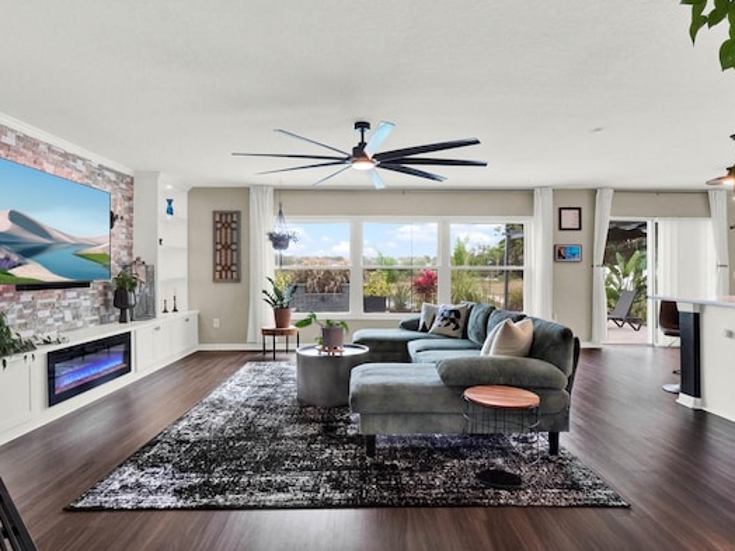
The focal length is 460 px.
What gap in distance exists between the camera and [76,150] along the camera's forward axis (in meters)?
4.66

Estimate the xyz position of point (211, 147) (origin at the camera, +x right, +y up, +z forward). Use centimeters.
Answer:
(-160, 131, 468)

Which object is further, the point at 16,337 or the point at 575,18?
the point at 16,337

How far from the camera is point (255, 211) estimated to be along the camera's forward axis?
22.2 feet

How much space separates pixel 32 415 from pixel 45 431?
150mm

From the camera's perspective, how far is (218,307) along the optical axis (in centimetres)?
695

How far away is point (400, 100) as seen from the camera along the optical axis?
339 cm

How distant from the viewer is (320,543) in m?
2.12

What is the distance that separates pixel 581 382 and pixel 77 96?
5.35 m

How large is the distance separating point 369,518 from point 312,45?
8.41 feet

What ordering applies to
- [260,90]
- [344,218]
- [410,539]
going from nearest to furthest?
[410,539]
[260,90]
[344,218]

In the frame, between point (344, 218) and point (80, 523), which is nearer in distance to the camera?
point (80, 523)

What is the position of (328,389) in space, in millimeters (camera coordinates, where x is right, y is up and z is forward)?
(-340, -1003, 4048)

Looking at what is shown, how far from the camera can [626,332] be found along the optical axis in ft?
28.3

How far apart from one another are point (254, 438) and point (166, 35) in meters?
2.64

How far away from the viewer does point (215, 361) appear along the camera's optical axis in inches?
238

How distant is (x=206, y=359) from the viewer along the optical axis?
615 cm

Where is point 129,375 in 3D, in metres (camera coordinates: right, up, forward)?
(-2.55, -1.07, 4.92)

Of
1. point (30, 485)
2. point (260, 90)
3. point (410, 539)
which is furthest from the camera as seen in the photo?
point (260, 90)

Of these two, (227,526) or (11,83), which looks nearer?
(227,526)

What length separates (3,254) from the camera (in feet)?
11.9

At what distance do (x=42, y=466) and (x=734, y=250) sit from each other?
356 inches

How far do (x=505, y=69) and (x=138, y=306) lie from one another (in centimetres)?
476
